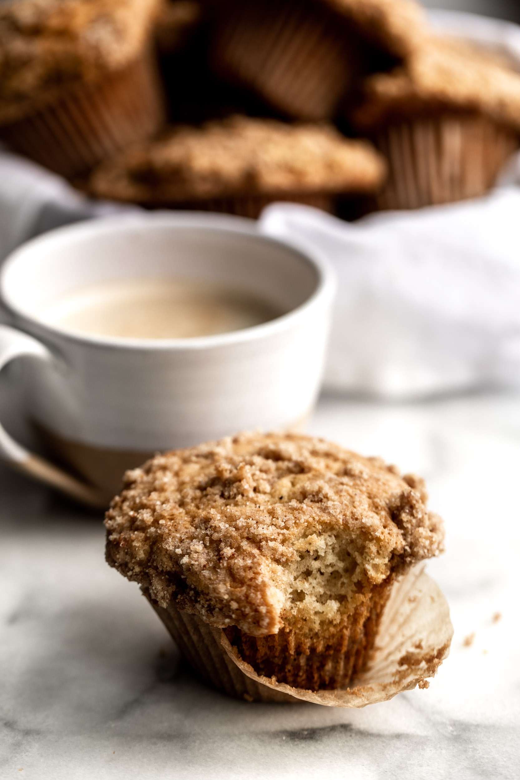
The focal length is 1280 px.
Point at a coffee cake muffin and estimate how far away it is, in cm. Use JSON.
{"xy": [271, 551], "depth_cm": 28.5}
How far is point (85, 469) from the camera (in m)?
0.372
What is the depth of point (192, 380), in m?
0.352
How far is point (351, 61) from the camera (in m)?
0.478
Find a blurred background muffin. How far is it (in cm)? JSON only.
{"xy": [242, 168], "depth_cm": 43.5}
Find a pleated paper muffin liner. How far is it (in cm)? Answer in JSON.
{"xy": [381, 675], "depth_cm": 30.5}
